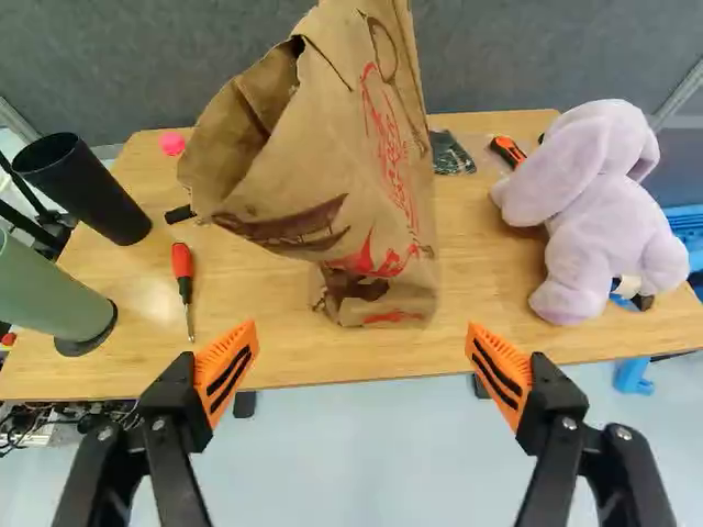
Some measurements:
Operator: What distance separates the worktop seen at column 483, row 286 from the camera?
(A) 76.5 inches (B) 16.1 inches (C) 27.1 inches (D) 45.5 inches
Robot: (B)
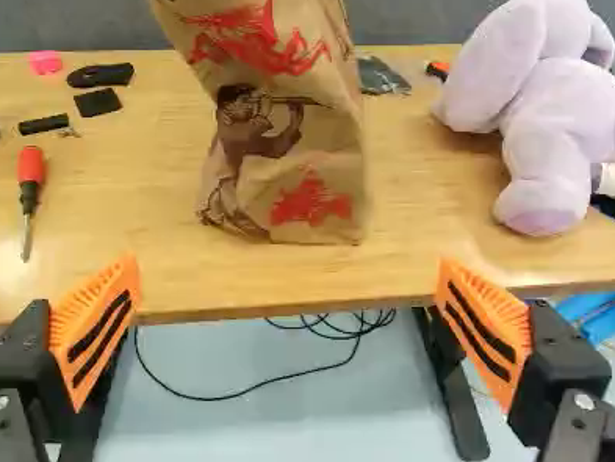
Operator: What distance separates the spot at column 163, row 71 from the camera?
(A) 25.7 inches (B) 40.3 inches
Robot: (A)
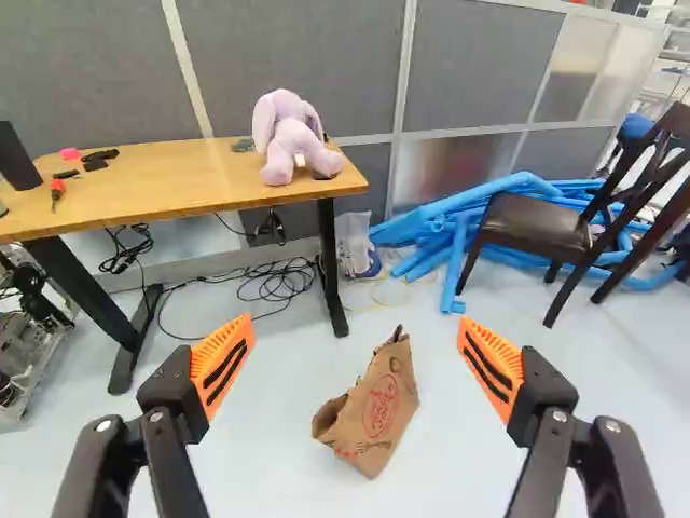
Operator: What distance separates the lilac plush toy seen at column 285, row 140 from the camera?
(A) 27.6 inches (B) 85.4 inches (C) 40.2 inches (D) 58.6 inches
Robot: (A)
